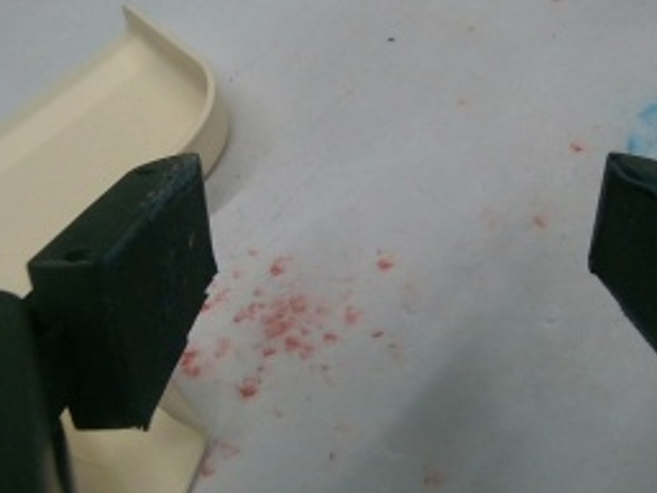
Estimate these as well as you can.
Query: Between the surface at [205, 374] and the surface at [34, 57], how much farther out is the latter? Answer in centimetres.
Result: 10.4 cm.
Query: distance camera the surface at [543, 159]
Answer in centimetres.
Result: 16.4 cm.
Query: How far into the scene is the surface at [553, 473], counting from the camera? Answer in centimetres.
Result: 12.3 cm.
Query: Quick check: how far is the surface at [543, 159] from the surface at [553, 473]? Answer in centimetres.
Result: 8.9 cm.
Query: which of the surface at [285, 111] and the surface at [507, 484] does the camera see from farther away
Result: The surface at [285, 111].
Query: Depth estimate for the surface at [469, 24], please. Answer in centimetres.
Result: 20.2 cm.
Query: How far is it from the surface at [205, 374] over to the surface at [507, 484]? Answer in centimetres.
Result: 8.4 cm.
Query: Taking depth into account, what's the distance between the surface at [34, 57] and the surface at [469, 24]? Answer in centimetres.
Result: 19.8 cm.
